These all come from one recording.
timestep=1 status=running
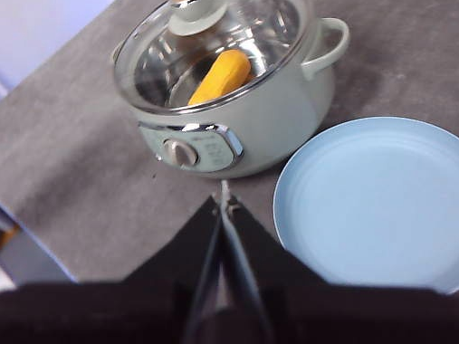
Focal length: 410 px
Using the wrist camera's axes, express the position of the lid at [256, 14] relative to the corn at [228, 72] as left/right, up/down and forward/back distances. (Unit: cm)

3.7 centimeters right; 8.0 centimeters up; 3.2 centimeters forward

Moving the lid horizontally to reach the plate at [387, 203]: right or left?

Right

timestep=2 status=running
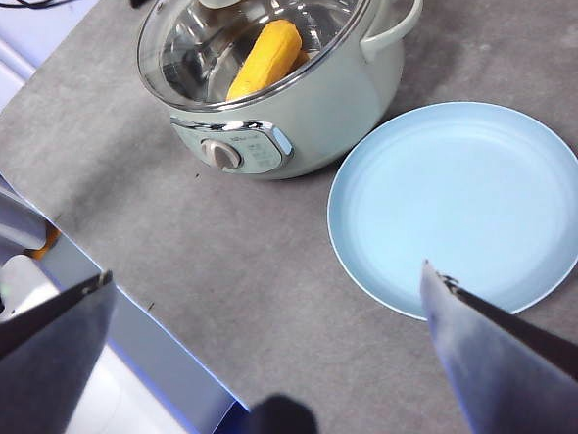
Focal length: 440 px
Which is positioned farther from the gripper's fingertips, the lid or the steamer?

The lid

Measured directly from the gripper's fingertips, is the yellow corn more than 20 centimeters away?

Yes

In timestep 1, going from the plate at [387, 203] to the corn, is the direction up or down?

Up

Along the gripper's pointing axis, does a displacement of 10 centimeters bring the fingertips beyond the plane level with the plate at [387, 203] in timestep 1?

No

